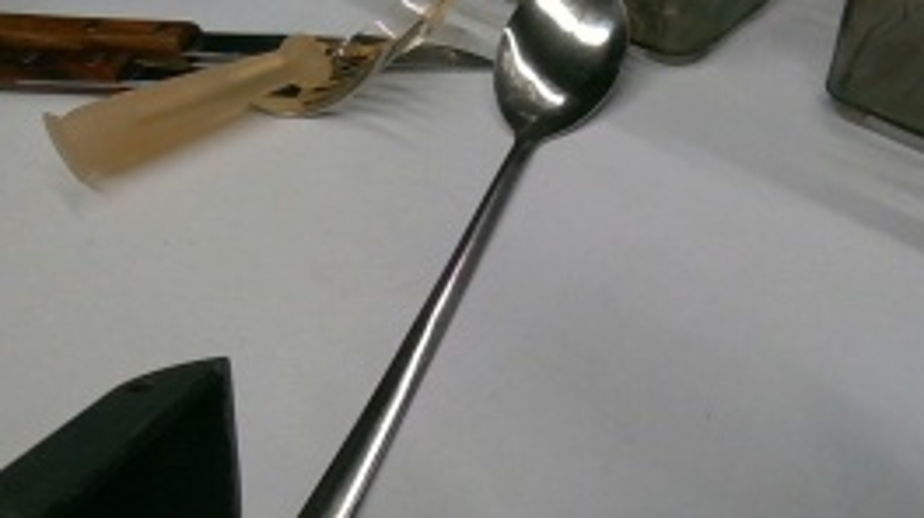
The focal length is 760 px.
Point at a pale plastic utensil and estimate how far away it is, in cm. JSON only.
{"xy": [288, 82], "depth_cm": 22.3}
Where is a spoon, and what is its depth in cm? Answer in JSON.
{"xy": [561, 43], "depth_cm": 20.6}
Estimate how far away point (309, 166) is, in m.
0.211
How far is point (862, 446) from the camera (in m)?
0.138
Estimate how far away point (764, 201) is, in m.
0.180
